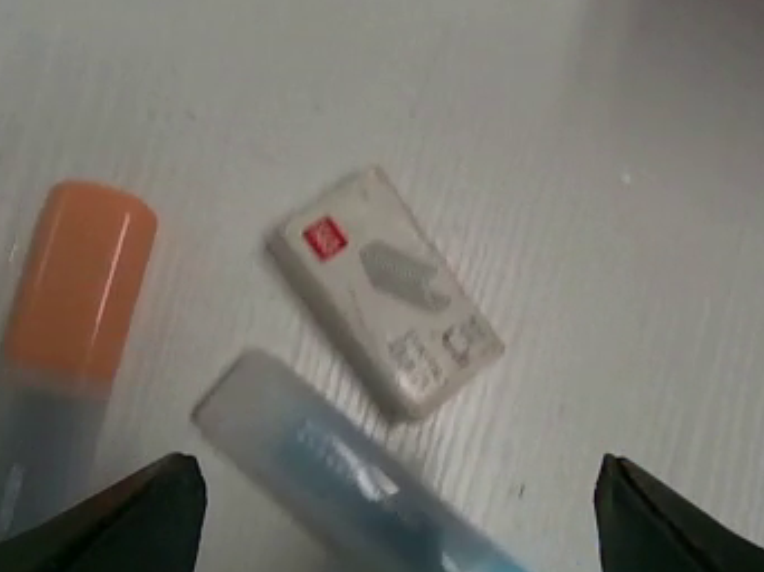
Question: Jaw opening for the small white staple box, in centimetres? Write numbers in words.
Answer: Three centimetres.

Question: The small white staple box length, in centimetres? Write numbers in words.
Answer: Five centimetres.

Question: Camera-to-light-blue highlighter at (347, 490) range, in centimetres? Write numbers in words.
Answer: Twenty centimetres.

